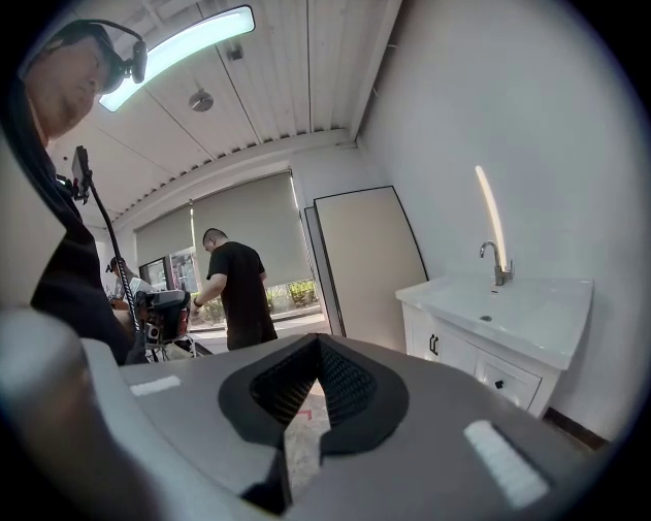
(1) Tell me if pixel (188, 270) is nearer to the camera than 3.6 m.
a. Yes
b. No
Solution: a. Yes
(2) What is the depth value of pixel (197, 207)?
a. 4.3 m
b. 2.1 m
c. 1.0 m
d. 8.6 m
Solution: b. 2.1 m
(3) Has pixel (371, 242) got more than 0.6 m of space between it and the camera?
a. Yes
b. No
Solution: a. Yes
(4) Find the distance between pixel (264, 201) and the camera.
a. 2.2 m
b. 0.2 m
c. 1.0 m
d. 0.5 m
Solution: a. 2.2 m
